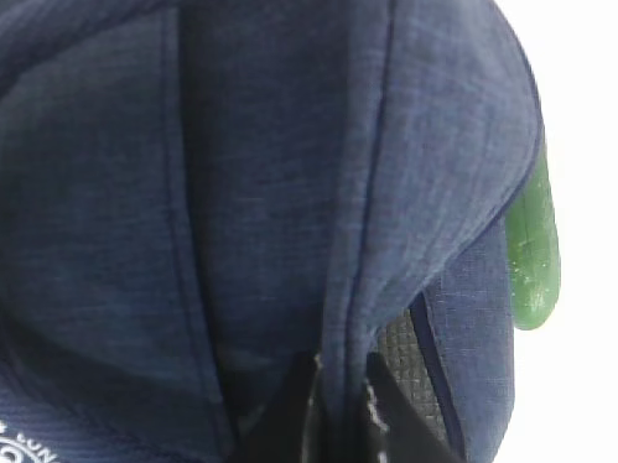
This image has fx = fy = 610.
camera range to the surface at x=554, y=92:
46.4 cm.
camera range to the surface at x=439, y=448:
8.2 cm.
camera range to the surface at x=593, y=350:
47.8 cm.
camera range to the surface at x=330, y=402:
9.7 cm.
camera range to the surface at x=592, y=341:
47.7 cm.
camera range to the surface at x=369, y=433:
8.7 cm.
measured depth of the surface at x=531, y=41:
45.2 cm.
est. distance the surface at x=369, y=433 to the surface at x=554, y=92:
43.8 cm.
